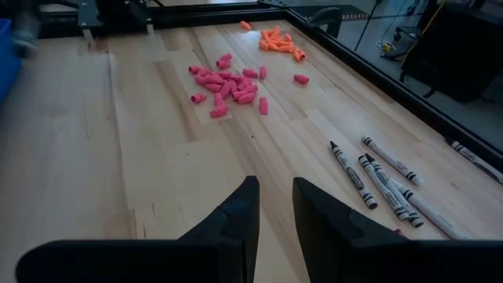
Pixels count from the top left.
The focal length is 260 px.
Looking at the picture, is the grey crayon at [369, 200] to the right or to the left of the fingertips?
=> right
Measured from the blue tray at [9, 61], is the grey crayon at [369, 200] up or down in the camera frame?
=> down
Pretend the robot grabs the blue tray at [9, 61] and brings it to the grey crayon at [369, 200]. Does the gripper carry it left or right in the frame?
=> right
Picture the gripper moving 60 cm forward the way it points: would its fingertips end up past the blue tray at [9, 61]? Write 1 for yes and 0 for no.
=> 1
